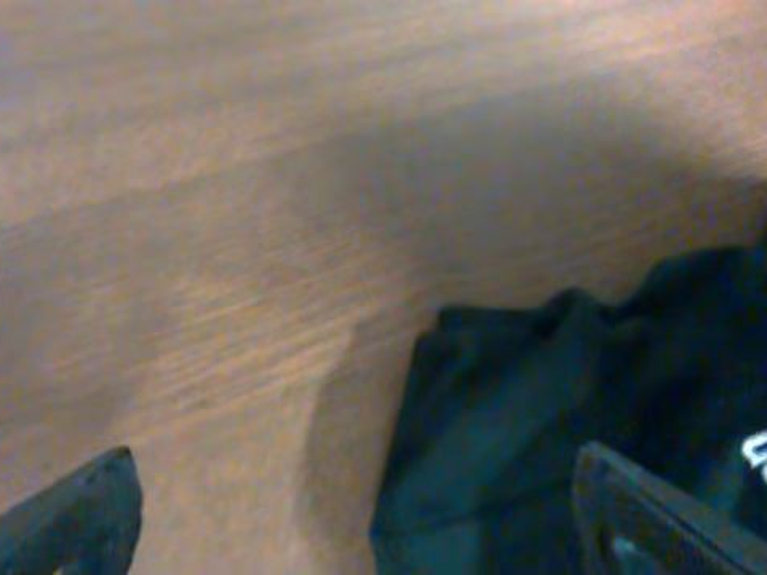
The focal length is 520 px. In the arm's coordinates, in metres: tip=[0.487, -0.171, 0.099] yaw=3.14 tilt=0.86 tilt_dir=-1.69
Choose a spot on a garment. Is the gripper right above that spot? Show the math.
Garment: at (723, 360)
Going straight down, the gripper lands at: (316, 487)
Gap right in the picture ≈ 0.147 m
Gap up in the picture ≈ 0.045 m
Picture right, in the arm's axes = (cos(yaw), sin(yaw)) = (cos(3.14), sin(3.14)) = (-1.000, 0.002)
Picture up, in the arm's axes = (-sin(yaw), cos(yaw)) = (-0.002, -1.000)
Move = gap right × picture right + gap up × picture up = 0.147 × (-1.000, 0.002) + 0.045 × (-0.002, -1.000) = (-0.147, -0.045) m
New position = tip + move = (0.487, -0.171) + (-0.147, -0.045) = (0.340, -0.216) m
Distance to move = √((-0.147)² + (-0.045)²) = 0.154 m
Lined up (within 0.02 m)? 0.154 ≥ 0.02, so no
